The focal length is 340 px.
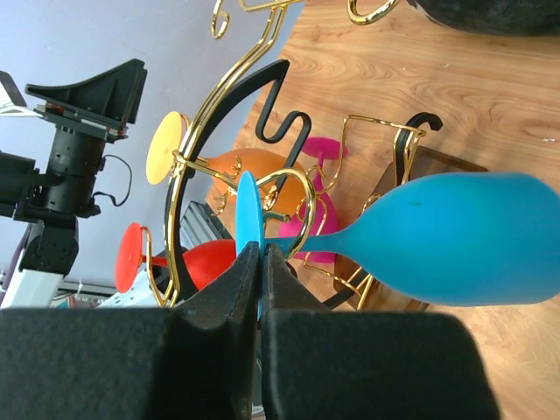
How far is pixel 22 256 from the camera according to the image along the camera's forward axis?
43.0cm

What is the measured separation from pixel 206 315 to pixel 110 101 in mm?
388

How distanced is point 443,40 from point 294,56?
1.108 feet

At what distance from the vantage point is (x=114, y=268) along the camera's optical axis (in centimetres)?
86.3

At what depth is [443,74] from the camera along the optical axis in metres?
0.433

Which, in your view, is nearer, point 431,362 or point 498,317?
point 431,362

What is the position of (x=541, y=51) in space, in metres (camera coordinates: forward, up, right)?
(0.354, 0.164, 0.277)

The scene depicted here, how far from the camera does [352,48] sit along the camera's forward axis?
1.910ft

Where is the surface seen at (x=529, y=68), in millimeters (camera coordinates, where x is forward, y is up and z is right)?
(357, 148, 268)

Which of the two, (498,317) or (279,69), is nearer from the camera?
(279,69)

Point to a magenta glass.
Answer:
[319, 157]

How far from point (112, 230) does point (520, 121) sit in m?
0.817

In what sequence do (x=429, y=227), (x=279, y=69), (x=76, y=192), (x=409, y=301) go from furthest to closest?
1. (x=76, y=192)
2. (x=409, y=301)
3. (x=279, y=69)
4. (x=429, y=227)

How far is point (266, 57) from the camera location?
2.683 feet

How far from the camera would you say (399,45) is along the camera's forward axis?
0.504 m

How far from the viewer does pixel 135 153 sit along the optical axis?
0.767 meters

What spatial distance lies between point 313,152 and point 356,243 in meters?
0.369

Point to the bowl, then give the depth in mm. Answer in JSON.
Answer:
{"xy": [455, 237], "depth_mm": 165}

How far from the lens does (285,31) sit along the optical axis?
2.668ft
